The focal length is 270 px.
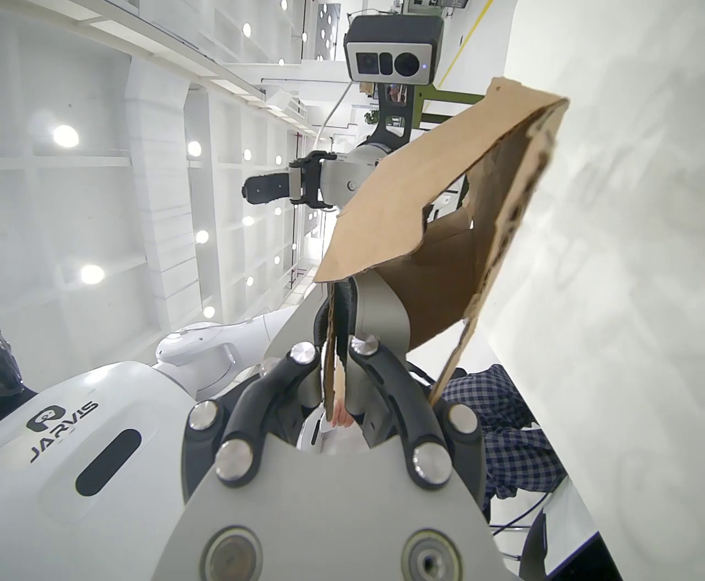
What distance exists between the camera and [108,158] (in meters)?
3.261

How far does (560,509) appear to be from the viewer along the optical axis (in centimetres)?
48.1

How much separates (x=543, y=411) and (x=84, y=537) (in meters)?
0.466

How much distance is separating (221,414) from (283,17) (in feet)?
25.922

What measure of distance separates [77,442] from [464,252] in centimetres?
36.8

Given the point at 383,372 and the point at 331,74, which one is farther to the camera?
the point at 331,74

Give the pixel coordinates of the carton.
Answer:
(396,220)

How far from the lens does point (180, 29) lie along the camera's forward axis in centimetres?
337.1

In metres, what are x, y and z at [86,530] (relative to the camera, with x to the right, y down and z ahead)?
(-0.222, 0.217, 0.193)

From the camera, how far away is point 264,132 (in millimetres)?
5746

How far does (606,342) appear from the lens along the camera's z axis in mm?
215

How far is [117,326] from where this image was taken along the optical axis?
380.5 centimetres

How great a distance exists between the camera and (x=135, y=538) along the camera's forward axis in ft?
0.689

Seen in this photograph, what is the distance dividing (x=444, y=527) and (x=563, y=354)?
311mm

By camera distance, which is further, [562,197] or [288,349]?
[562,197]

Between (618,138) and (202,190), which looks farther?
(202,190)

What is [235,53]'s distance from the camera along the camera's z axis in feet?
15.035

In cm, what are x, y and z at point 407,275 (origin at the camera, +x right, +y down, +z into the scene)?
(3.0, -0.2, 12.7)
